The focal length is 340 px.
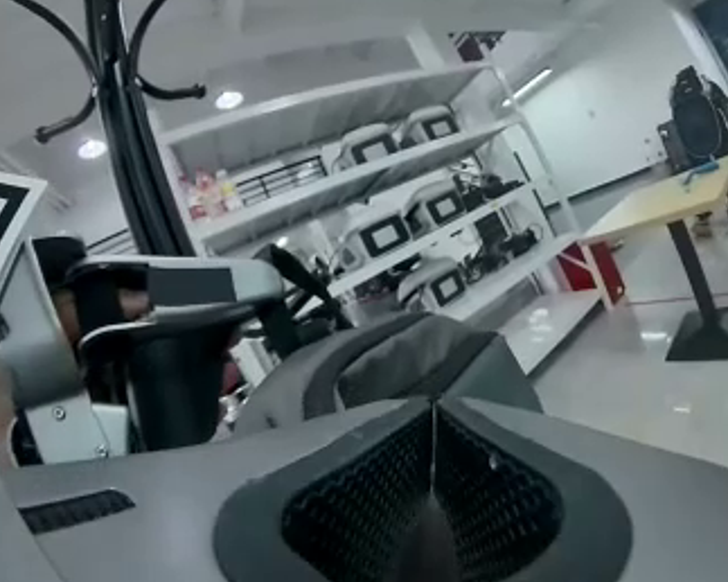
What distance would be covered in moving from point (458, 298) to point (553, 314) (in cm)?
78.4

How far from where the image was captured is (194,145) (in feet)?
4.41

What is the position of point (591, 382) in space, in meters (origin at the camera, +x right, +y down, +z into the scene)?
(1.085, 0.488, 1.433)

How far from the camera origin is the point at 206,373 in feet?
0.57

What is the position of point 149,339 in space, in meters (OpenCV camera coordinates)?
(-0.097, 0.024, 0.148)

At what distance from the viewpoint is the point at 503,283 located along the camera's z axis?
1693mm

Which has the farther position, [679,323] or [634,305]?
[634,305]

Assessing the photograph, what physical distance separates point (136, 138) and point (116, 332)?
10.68 inches

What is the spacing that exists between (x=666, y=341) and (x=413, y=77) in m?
1.94

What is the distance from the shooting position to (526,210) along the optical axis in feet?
7.32

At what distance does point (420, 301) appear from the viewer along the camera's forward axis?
1717mm

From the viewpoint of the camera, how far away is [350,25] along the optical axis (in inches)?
80.17

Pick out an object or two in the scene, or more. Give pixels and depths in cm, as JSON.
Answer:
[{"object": "rack", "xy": [125, 91], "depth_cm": 29.6}]

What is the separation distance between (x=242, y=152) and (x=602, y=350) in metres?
2.19

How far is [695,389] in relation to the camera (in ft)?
3.13

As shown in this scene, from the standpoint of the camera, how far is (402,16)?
2162mm

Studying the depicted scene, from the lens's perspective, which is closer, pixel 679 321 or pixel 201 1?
pixel 679 321

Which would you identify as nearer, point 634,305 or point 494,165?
point 634,305
